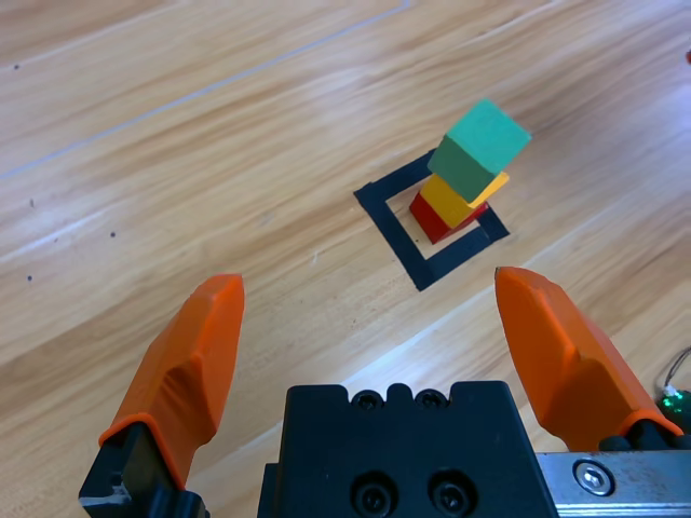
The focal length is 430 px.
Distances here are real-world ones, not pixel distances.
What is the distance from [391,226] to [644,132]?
28.9 centimetres

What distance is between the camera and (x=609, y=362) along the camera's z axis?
0.302ft

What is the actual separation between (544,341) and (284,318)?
0.810ft

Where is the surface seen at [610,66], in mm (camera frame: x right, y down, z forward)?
(283, -209, 447)

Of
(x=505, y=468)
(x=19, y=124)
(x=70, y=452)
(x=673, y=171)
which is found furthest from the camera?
(x=673, y=171)

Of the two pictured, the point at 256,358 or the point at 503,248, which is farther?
the point at 503,248

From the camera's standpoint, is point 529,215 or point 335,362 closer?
point 335,362

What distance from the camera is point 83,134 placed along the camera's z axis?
14.20 inches

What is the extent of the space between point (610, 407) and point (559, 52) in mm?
470

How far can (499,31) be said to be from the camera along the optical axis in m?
0.44

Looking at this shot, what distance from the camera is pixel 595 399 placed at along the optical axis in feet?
0.31

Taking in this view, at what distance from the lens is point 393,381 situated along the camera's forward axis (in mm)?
328

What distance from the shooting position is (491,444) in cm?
7.3

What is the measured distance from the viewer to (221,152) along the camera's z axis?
1.212 ft

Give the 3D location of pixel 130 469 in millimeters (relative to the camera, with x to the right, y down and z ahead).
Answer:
(-38, 37, 75)

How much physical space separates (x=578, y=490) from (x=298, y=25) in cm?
45.2

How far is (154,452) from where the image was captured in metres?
0.08

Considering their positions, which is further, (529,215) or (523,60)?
(523,60)

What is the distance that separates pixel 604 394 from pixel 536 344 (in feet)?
0.08

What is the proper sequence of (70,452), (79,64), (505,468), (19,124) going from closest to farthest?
(505,468)
(70,452)
(19,124)
(79,64)

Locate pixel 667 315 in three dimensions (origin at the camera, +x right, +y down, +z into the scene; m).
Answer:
(0.284, 0.047, 0.369)

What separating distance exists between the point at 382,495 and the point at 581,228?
1.272ft

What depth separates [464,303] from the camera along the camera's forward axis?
1.156ft
